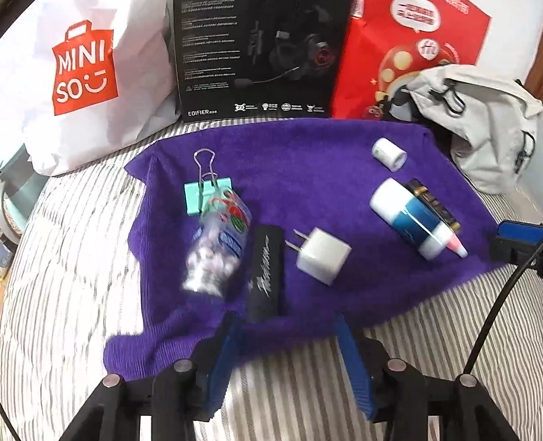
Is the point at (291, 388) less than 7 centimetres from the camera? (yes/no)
No

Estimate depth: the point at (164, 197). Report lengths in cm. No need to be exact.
20 centimetres

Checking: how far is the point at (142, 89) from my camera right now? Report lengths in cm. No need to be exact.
24 centimetres

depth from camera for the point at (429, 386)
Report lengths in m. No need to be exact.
0.06 metres

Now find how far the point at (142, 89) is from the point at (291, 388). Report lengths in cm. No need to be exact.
33 centimetres

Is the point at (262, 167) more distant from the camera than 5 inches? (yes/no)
Yes

